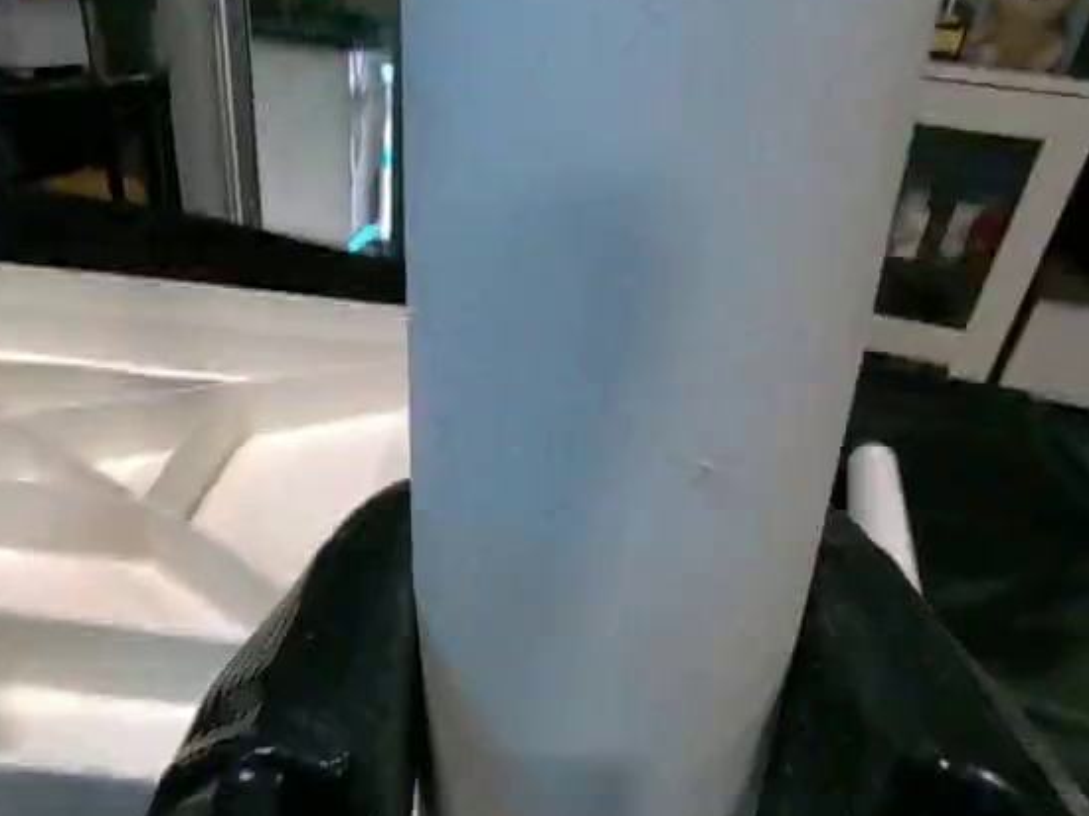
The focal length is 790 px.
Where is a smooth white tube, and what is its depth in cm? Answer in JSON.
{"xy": [653, 161], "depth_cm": 5.4}
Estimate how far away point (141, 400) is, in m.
0.399
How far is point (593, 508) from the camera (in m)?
0.064
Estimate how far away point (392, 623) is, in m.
0.076
